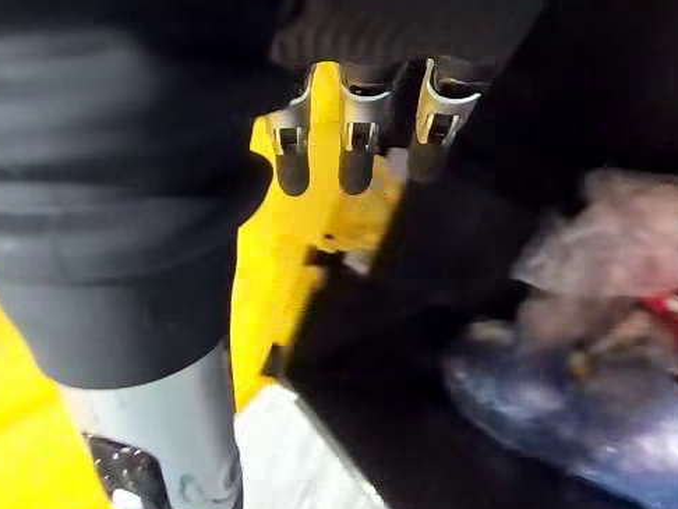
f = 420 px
measured depth of the blue bag located at 608,416: 15.9 in
point 42,48 distance to camera: 1.6 in
camera distance difference point 466,32 vs point 200,278: 1.1 in
farther item, point 53,165 vs point 525,325: point 525,325
point 77,300 distance from lens: 2.1 in
